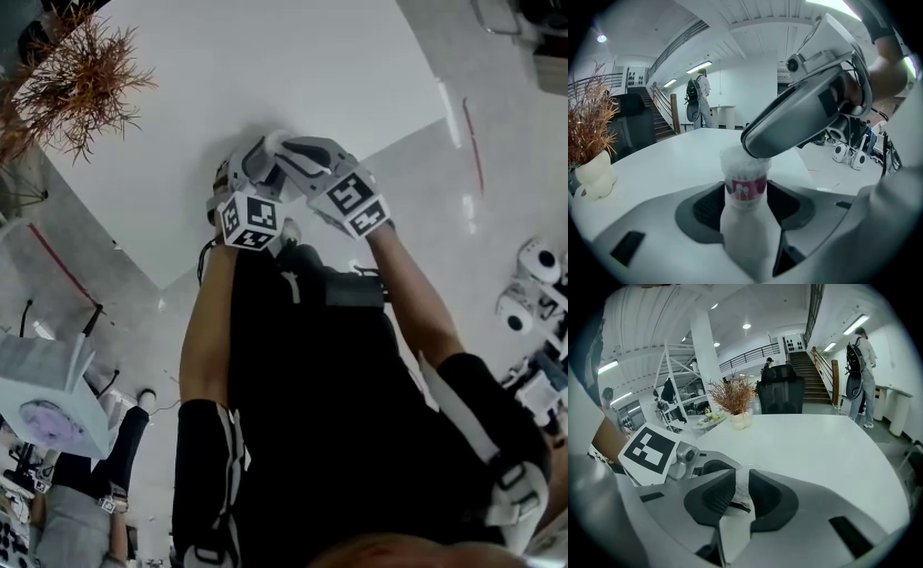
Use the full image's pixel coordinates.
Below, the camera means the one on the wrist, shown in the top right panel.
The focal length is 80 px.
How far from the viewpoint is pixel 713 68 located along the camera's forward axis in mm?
2383

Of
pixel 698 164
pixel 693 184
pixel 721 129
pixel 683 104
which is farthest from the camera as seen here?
pixel 683 104

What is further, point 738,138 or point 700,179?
point 738,138

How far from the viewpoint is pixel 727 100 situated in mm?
2678

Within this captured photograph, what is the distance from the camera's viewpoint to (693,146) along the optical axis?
0.285 meters

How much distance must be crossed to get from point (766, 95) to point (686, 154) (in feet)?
8.603

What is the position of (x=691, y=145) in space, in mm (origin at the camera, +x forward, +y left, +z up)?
(292, 214, -15)

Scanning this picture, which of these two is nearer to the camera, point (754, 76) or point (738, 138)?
point (738, 138)

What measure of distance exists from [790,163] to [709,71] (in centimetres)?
386.9

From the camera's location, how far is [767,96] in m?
2.286

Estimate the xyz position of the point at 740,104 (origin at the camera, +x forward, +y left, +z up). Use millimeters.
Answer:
(2602, 197, 1222)

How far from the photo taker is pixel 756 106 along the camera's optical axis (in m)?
2.475

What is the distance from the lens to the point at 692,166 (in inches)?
7.15

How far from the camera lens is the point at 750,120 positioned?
2677 mm

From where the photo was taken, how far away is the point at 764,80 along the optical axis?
2132 millimetres

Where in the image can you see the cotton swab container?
(746,186)

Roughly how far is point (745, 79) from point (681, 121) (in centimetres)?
376.0

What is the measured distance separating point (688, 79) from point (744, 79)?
271.6 centimetres
